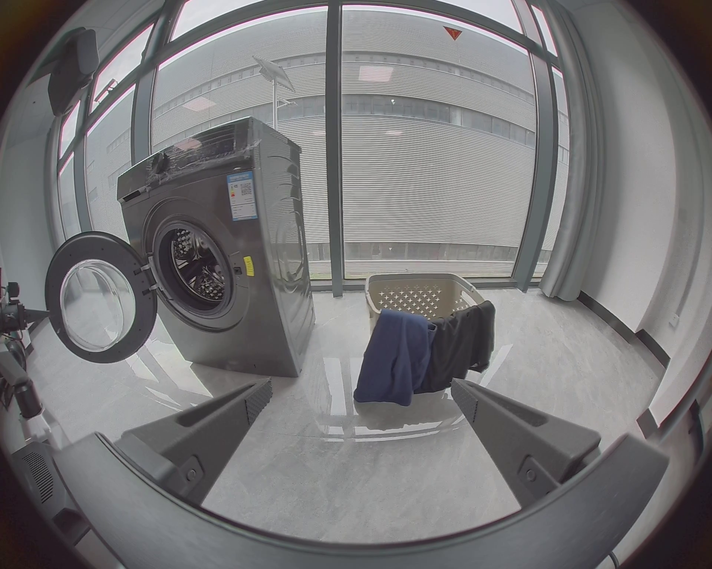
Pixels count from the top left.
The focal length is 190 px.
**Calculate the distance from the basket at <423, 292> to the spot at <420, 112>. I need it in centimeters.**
107.4 centimeters

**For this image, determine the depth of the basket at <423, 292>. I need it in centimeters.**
75.6 centimeters

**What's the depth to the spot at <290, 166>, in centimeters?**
57.4 centimeters

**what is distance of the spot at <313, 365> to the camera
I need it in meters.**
0.768 meters

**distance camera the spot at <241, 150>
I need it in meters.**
0.323 meters

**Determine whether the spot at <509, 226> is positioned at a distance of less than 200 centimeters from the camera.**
Yes

